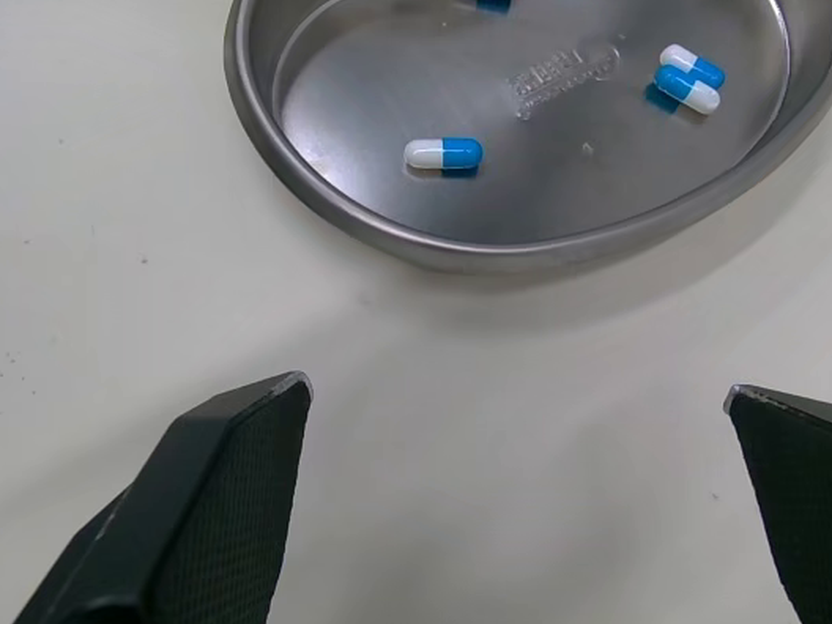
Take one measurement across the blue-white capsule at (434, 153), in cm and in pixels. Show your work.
True size ≈ 2.1 cm
Opposite edges: (405, 153), (482, 153)
Size in pixels = 482 - 405 = 77 px
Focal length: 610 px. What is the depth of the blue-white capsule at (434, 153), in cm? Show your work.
Depth = focal length * true size / size in pixels = 610 * 2.1 / 77 = 16.6 cm
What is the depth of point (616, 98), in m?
0.187
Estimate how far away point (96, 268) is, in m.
0.158
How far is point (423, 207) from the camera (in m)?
0.167
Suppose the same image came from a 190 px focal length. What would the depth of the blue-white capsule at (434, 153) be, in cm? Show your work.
Depth = focal length * true size / size in pixels = 190 * 2.1 / 77 = 5.2 cm
